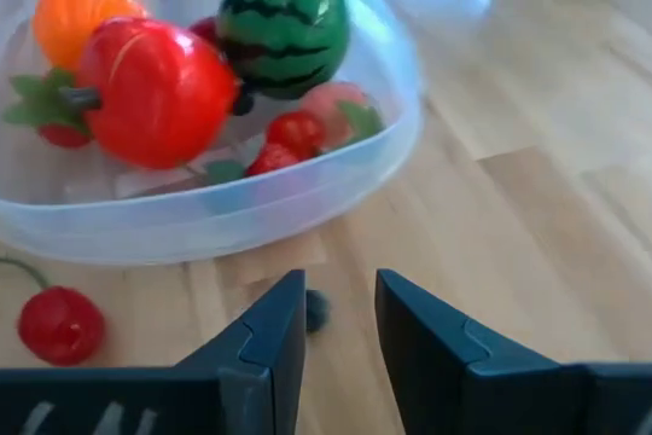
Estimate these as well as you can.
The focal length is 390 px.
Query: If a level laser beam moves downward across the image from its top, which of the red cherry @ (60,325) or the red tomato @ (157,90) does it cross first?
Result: the red tomato
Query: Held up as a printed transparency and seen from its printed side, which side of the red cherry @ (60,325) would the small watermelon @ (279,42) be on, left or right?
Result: right
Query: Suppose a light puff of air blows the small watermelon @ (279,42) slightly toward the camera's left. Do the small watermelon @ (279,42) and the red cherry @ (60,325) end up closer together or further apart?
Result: closer together
